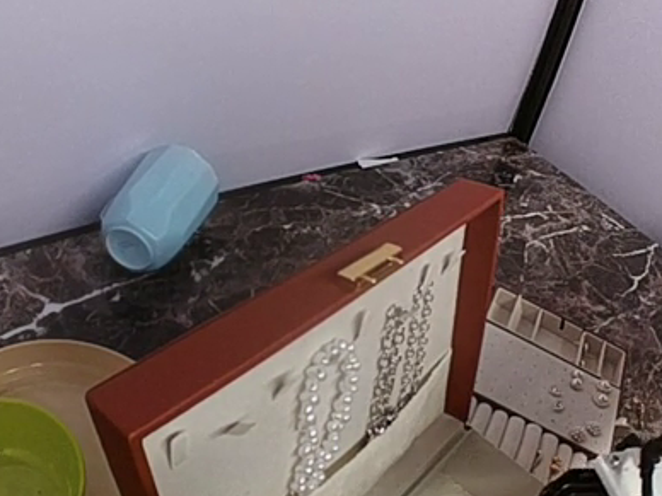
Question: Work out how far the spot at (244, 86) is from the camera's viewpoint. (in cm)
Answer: 59.0

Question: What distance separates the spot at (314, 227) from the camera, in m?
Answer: 0.620

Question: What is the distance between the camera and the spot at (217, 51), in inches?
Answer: 21.4

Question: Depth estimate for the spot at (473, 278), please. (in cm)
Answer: 33.8

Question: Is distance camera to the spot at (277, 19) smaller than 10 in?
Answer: No.

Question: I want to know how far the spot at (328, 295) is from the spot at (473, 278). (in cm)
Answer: 14.8

